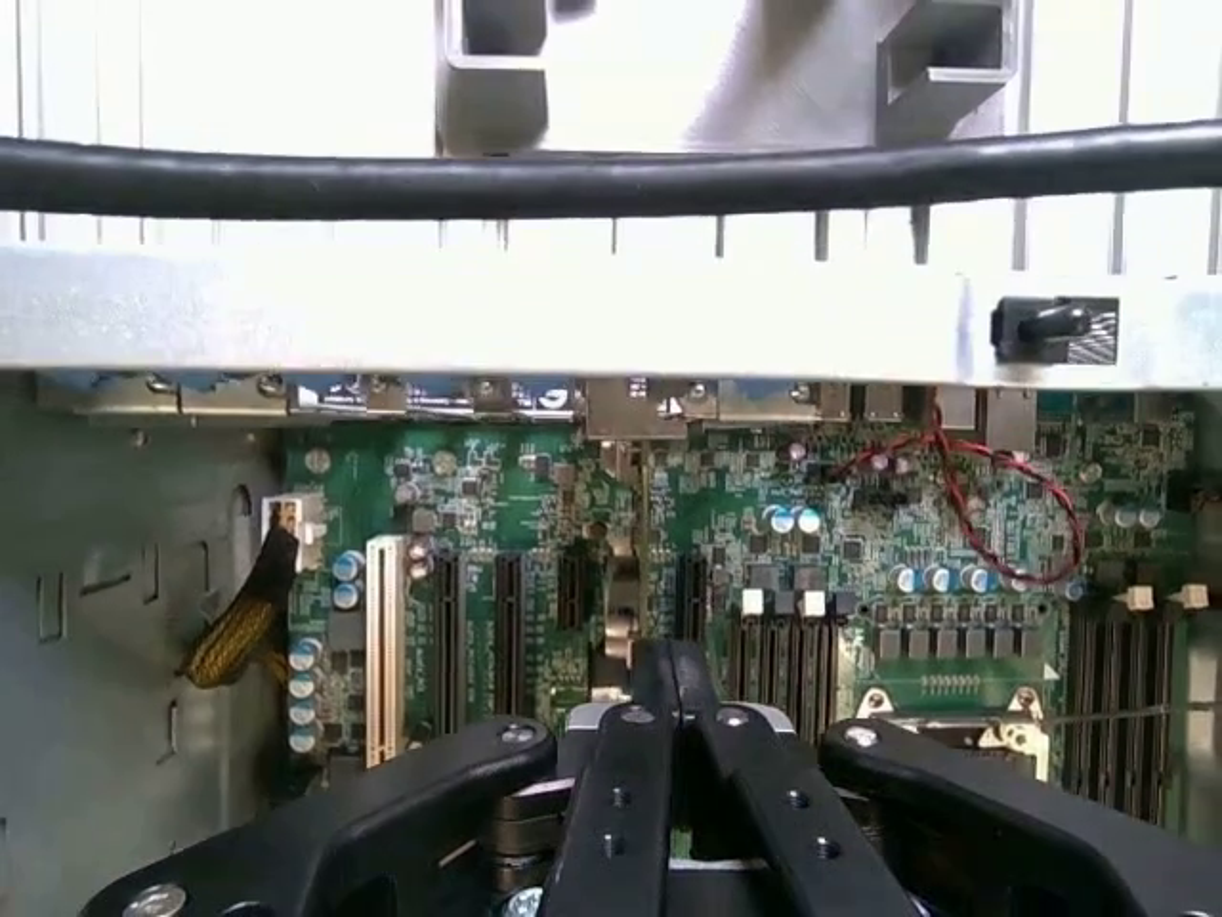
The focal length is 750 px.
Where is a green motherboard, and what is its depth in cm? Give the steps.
Location: (833, 593)
Opposite edges: (324, 561), (1172, 611)
Size in pixels = √((1172 - 324)² + (611 - 561)²) = 849 px
Physical size ≈ 29.7 cm
Depth = focal length × physical size / size in pixels = 750 × 29.7 / 849 = 26.2 cm
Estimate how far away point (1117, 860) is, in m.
0.076
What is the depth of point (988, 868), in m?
0.090
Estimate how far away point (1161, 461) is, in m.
0.269
